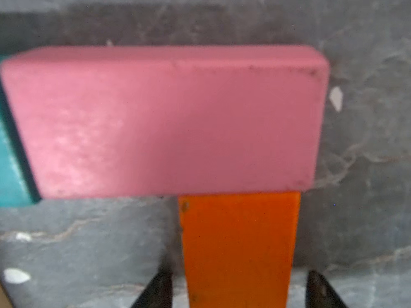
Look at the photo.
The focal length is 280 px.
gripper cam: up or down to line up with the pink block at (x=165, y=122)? up
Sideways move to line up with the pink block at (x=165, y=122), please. left: 17 mm
